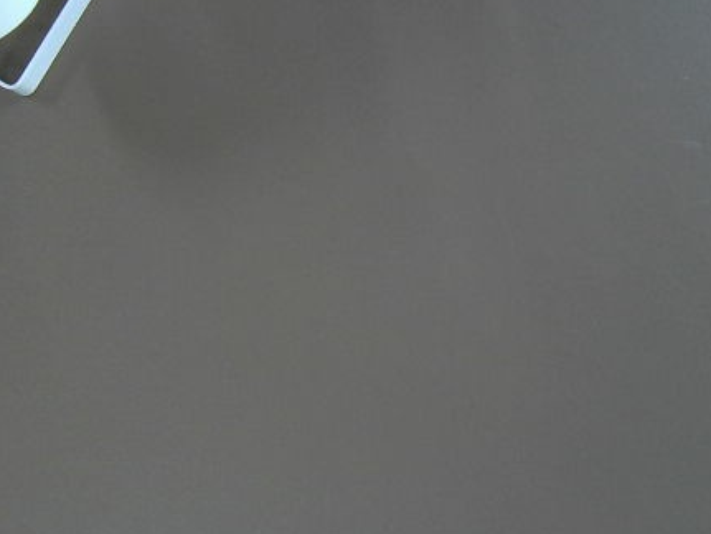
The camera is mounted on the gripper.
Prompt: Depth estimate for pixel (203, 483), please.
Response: 35 centimeters or so.

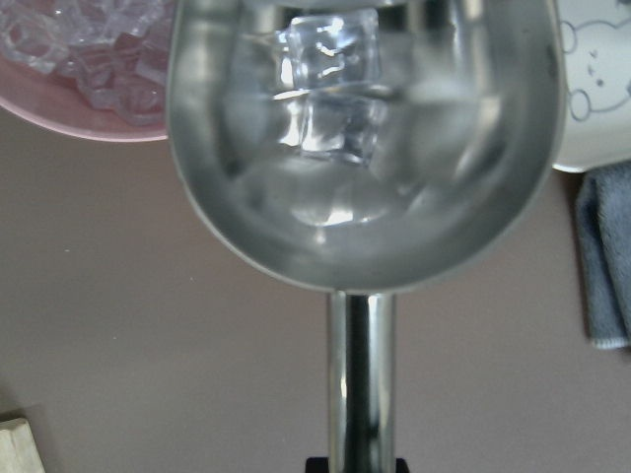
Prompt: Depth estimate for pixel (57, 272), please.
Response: 29 centimeters or so.

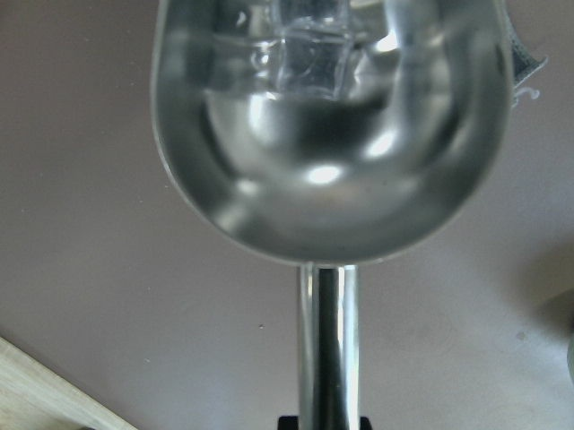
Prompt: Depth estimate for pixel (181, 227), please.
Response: 34 centimeters or so.

